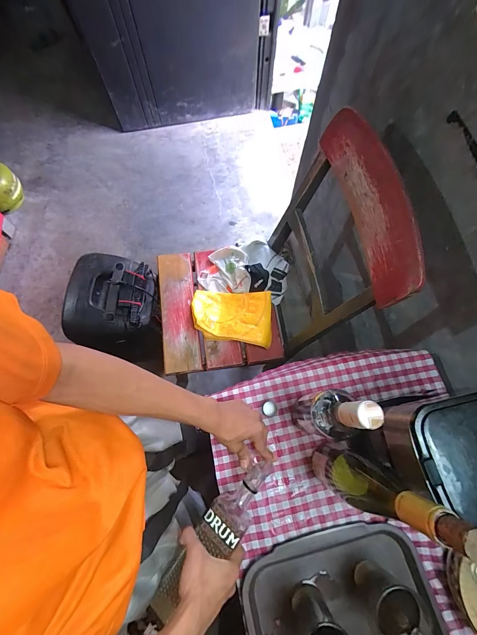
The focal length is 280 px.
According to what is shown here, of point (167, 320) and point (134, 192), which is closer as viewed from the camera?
point (167, 320)

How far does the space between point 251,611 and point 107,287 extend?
823 mm

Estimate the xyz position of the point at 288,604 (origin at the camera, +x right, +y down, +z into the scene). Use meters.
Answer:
(0.082, 0.476, 0.475)

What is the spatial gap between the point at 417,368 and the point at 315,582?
431 mm

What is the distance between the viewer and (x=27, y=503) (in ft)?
0.86

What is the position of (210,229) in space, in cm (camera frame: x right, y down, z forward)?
(-14.8, -45.8, 146.5)

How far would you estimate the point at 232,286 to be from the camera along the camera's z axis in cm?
91.5

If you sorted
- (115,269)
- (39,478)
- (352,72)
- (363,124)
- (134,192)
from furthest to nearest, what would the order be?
(134,192) > (115,269) > (352,72) > (363,124) > (39,478)

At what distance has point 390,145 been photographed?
59.4 centimetres

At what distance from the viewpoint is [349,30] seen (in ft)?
2.09

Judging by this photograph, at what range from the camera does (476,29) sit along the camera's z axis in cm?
39.6

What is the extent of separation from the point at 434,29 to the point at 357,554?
867 millimetres

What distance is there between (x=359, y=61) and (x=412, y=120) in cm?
24.3

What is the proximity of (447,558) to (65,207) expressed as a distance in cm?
191.7

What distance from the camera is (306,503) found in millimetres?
524

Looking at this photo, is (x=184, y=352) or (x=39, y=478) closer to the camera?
(x=39, y=478)

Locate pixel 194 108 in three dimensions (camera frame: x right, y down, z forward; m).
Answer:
(-0.237, -1.125, 1.522)

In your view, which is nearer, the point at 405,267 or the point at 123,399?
the point at 123,399

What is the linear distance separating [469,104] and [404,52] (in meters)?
0.20

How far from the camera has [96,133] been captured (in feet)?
5.26

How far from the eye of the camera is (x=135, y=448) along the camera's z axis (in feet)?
1.24

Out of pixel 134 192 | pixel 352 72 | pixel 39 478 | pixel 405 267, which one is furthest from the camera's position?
pixel 134 192

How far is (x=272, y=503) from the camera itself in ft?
1.71
